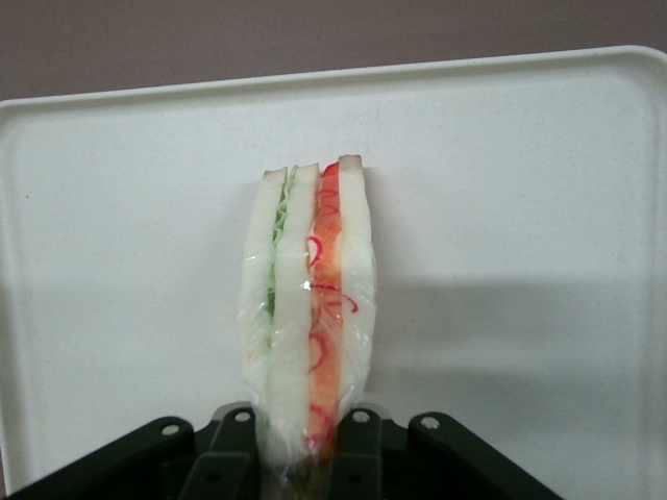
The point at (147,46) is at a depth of 222 mm.
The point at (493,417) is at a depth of 216 mm.
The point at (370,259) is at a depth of 134 mm.
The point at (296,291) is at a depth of 127 mm.
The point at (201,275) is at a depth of 230 mm.
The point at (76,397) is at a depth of 247 mm.
